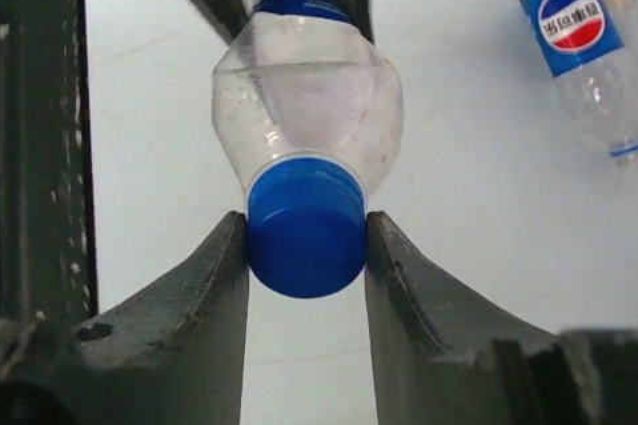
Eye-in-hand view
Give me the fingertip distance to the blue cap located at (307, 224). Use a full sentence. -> The gap between the jaw tips and the blue cap located at (307, 224) is about 0.021 meters.
